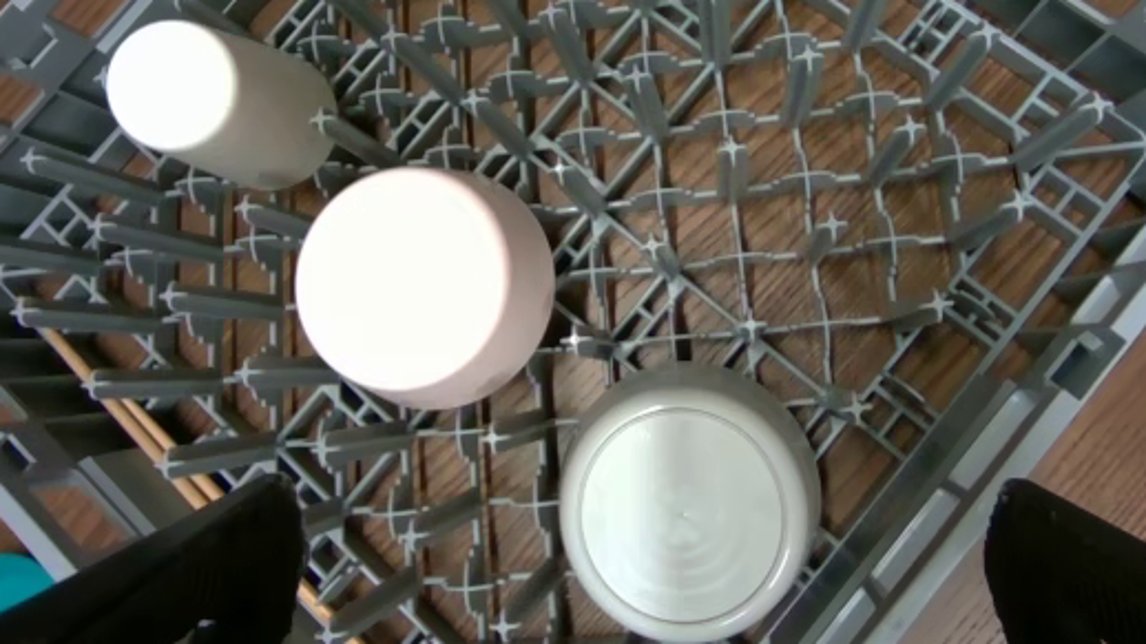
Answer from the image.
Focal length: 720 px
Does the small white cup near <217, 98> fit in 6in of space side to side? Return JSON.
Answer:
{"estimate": true}
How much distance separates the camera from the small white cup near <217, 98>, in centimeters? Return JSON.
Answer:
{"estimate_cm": 30.6}
